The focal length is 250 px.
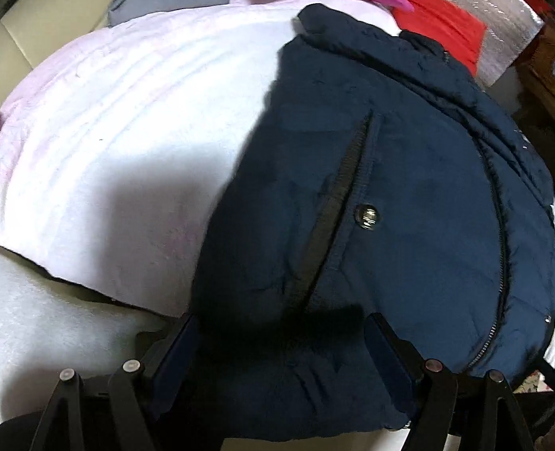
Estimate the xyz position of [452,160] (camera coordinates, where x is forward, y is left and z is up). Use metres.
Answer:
(0.166, -0.148, 0.060)

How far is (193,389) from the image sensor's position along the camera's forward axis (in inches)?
4.12

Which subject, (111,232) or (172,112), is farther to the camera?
(172,112)

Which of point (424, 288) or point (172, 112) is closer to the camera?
point (424, 288)

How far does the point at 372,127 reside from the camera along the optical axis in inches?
6.03

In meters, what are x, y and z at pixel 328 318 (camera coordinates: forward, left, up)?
(0.111, -0.025, -0.045)

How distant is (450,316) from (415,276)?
40 mm

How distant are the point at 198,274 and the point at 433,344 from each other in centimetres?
14.1

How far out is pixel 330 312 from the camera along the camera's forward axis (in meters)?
0.11

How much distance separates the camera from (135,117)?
152mm

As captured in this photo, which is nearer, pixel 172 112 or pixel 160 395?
pixel 160 395

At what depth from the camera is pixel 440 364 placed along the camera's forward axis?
0.213 ft

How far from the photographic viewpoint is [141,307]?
11.8 cm

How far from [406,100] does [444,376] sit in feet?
0.76

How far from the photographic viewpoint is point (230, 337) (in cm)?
11.2

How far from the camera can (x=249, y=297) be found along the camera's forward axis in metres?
0.11

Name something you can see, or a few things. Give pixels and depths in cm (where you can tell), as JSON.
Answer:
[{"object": "slanted pocket slit", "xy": [336, 216], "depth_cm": 12.4}, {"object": "collar", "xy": [360, 30]}, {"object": "round metal snap", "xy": [367, 216], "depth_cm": 12.4}, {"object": "red pillow", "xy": [439, 21]}, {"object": "blanket", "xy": [121, 137], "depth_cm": 14.4}]

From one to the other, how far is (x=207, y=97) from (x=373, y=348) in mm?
197
